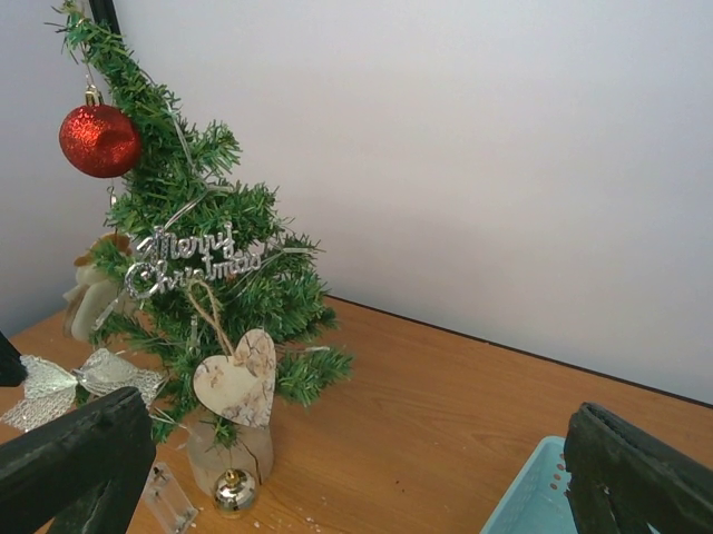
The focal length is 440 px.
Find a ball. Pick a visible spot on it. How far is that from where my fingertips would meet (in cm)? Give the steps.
Where the fingertips would meet: at (362, 413), depth ≈ 9.6 cm
Ball: at (100, 141), depth ≈ 28.1 cm
Ahead = object depth - fingertip depth = 28.1 - 9.6 = 18.5 cm
Right of the fingertips ≈ -16.8 cm
Down from the fingertips ≈ -11.3 cm
Straight-line distance = sqrt(ahead^2 + right^2 + down^2) = sqrt(18.5^2 + (-16.8)^2 + (-11.3)^2) = 27.4 cm
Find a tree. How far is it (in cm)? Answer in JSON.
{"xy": [279, 297], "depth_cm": 35.6}
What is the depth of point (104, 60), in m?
0.28
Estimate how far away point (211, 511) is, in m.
0.48
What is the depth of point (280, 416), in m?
0.59
